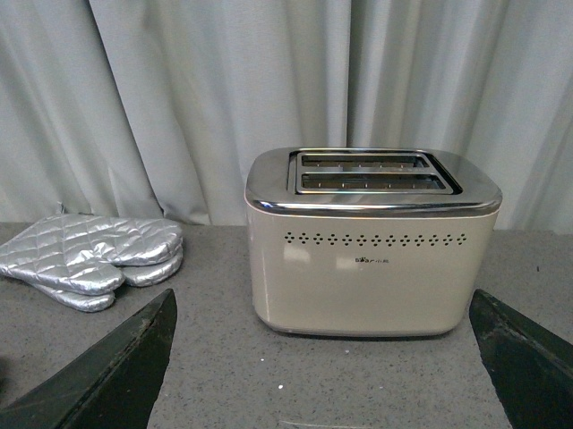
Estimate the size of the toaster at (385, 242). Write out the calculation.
Physical span ≈ 23.6 cm
Edges: (249, 241), (487, 243)
Apparent span = √((487 − 249)² + (243 − 241)²) = 238 px
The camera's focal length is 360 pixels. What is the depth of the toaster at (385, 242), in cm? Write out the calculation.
Depth = focal length × physical span / apparent span = 360 × 23.6 / 238 = 35.7 cm
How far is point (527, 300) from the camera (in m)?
0.466
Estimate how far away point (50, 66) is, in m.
0.506
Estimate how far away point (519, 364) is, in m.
0.081
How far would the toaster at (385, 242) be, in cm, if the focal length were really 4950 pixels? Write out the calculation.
Depth = focal length × physical span / apparent span = 4950 × 23.6 / 238 = 490.8 cm
